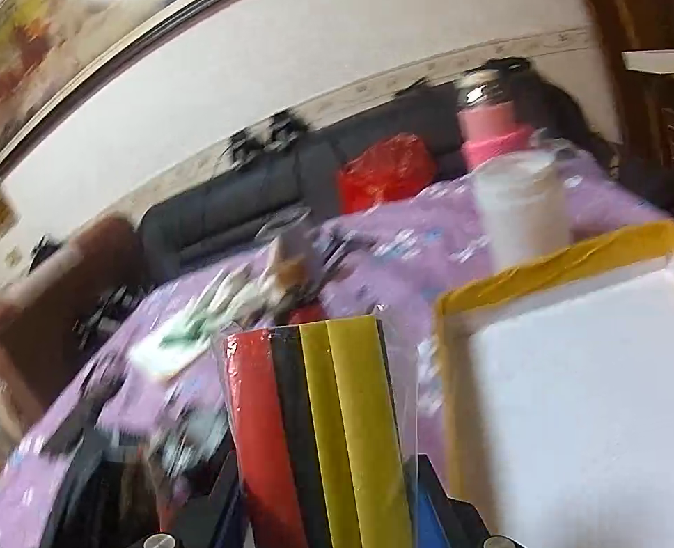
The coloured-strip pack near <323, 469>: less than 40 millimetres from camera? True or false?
false
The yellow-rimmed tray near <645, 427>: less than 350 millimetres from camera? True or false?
true
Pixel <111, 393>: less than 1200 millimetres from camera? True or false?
true
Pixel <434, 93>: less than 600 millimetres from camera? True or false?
false
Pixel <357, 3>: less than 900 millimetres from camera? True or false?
false
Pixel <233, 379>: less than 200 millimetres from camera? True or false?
true
